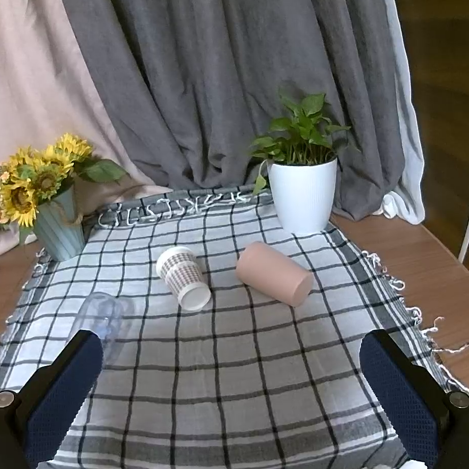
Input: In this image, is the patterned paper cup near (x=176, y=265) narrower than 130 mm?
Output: Yep
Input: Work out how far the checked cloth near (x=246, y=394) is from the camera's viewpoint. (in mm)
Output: Approximately 350 mm.
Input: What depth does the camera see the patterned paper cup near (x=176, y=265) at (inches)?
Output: Looks like 19.4 in.
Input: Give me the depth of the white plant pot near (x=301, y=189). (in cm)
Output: Estimated at 56.3 cm.
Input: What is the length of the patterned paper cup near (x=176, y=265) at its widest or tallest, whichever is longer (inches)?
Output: It's about 4.4 in long.
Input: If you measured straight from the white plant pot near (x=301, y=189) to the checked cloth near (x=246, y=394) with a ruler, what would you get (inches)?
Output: Looks like 14.6 in.
